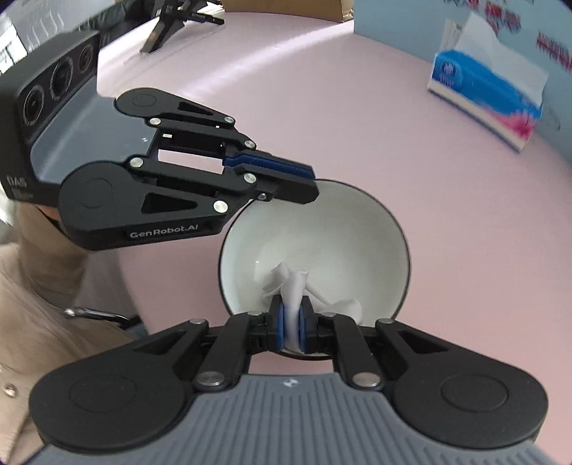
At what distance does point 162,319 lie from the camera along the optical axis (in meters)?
0.187

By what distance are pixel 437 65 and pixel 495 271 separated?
0.828ft

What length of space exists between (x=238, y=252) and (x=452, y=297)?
159 mm

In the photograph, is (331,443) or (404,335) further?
(404,335)

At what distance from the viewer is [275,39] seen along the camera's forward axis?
39.8 centimetres

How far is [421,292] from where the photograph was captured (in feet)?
0.579

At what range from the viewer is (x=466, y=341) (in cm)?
15.3

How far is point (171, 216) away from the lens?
0.108 metres

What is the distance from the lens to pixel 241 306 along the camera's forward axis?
5.91 inches

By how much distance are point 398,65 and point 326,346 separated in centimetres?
40.8

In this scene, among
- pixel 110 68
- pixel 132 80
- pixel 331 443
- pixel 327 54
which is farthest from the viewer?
pixel 110 68

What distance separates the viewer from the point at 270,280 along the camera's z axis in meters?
0.158

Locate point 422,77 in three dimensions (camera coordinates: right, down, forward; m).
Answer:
(0.199, -0.236, 0.303)

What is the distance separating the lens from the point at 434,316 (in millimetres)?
167

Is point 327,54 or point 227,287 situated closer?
point 227,287

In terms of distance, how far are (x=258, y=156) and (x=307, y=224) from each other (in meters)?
0.053

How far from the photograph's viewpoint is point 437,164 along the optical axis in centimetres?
22.8

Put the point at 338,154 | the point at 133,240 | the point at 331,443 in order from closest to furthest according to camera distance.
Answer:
1. the point at 331,443
2. the point at 133,240
3. the point at 338,154

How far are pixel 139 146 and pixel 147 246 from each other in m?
0.123

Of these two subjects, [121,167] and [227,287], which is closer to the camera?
[121,167]

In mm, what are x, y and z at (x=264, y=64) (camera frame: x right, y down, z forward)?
(-37, -265, 347)

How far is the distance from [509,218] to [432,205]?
0.091m

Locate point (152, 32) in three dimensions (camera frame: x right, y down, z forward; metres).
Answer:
(-0.336, -0.505, 0.443)
